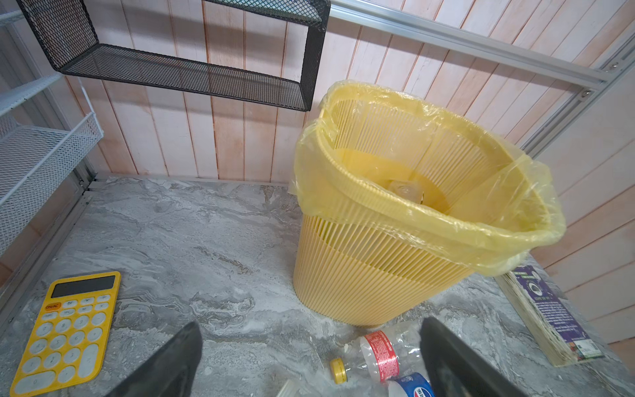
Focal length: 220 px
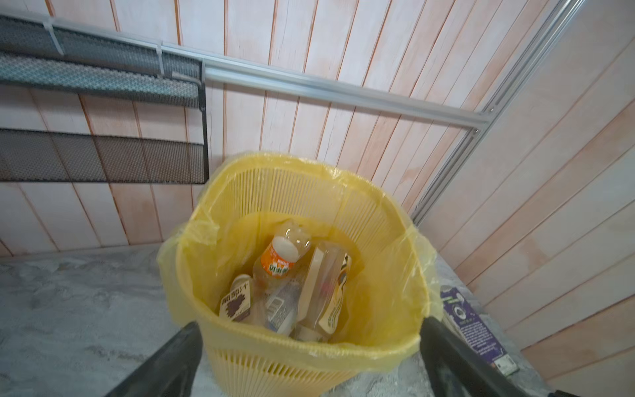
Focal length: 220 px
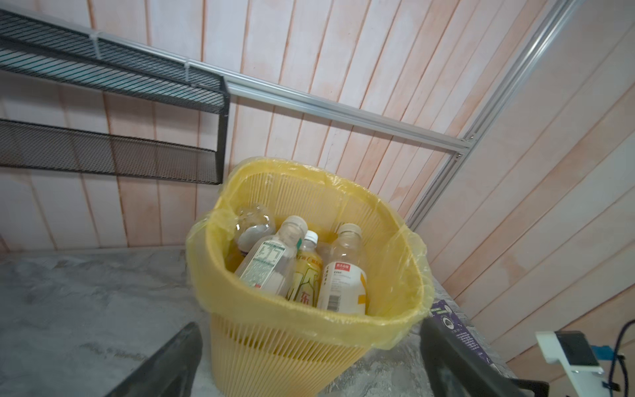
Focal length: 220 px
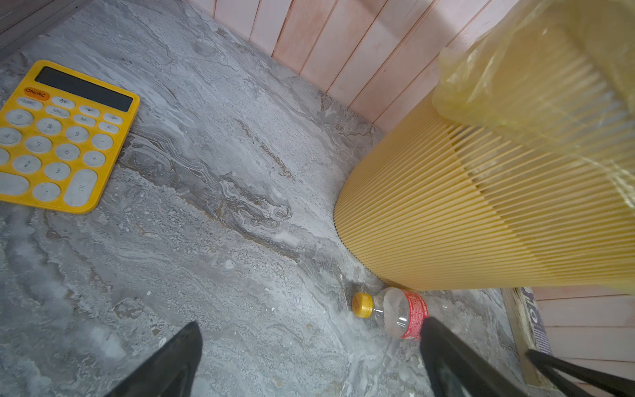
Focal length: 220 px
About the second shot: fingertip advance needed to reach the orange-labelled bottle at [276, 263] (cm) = 23.6
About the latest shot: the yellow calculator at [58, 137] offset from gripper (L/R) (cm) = 23.6 to the left
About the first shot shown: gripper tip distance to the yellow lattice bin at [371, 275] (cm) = 18.7
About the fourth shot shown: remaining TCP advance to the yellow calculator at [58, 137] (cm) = 15.6
